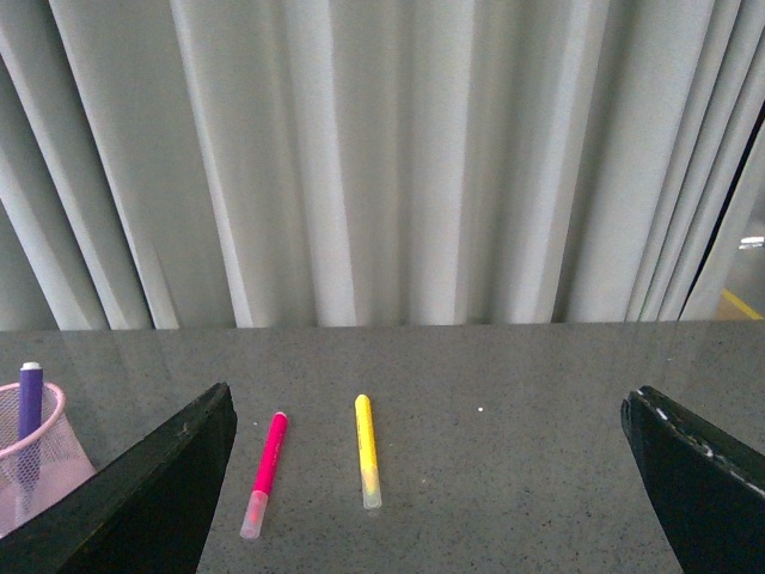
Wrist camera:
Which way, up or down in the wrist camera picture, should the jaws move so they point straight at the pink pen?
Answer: down
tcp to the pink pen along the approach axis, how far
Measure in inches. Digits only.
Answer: 8
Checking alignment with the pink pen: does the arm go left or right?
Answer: left
